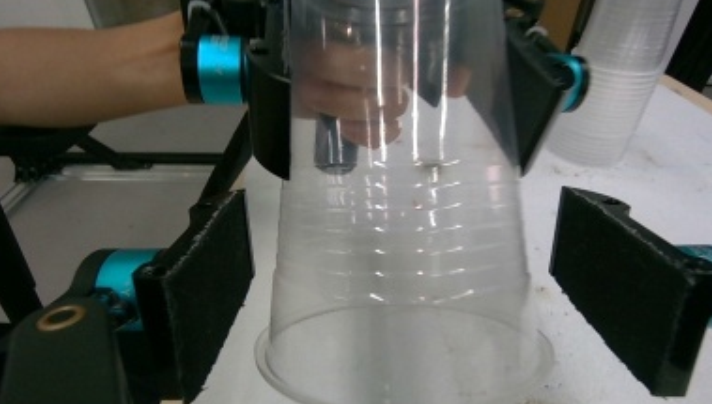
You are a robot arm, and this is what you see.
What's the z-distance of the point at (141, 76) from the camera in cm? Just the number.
26.7
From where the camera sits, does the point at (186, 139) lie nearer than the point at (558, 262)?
Nope.
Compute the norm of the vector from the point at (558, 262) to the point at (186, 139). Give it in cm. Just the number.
185.7
